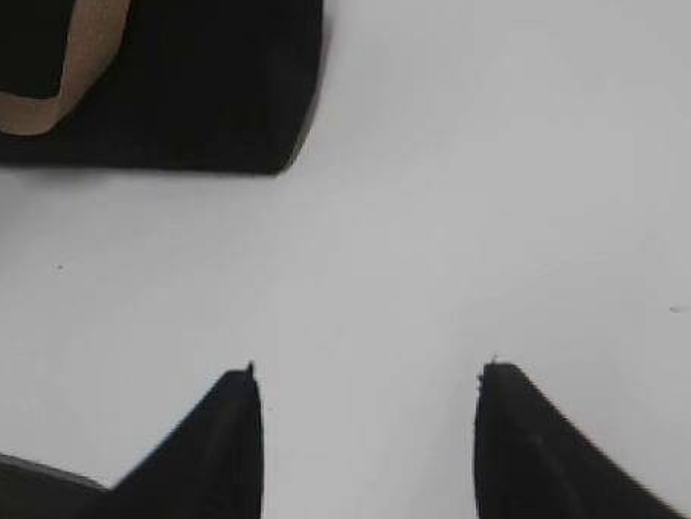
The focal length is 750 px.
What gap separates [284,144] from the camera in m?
0.42

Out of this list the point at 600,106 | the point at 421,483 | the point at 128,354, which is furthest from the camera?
the point at 600,106

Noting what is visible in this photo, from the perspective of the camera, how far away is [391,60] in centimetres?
47.9

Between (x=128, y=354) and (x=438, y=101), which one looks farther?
(x=438, y=101)

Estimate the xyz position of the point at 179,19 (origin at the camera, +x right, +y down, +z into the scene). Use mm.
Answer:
(-78, -113, 361)

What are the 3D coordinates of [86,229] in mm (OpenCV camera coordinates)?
(-141, -16, 419)

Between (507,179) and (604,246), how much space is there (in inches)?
2.61

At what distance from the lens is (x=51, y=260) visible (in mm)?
409

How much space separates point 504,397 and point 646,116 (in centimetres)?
38.1

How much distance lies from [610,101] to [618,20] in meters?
0.07

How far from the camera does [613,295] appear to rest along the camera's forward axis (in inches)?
14.60

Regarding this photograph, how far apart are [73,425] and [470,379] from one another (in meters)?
0.19

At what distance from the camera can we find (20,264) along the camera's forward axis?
0.41 metres

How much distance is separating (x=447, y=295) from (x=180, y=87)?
0.17 m

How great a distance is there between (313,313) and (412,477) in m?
0.10

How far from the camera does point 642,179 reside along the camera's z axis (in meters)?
0.41

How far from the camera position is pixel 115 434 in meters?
0.35

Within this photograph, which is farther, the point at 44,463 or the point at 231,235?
the point at 231,235

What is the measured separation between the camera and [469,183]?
1.373ft

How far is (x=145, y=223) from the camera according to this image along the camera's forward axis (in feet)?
1.37

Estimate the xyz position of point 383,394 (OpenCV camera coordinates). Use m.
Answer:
(0.018, 0.064, 0.350)

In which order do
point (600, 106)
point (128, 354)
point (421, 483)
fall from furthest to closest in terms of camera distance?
1. point (600, 106)
2. point (128, 354)
3. point (421, 483)

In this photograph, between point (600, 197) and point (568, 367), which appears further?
point (600, 197)
